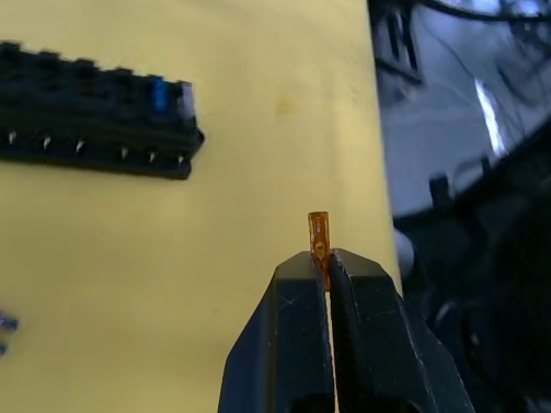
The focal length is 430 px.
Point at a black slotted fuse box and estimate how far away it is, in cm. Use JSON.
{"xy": [44, 109], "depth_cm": 18.2}
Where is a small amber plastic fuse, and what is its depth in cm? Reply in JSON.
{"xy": [319, 229], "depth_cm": 10.2}
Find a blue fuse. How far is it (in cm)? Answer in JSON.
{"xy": [159, 83], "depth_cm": 21.4}
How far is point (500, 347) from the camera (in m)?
0.313
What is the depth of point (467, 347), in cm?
34.7
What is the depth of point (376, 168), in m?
0.322
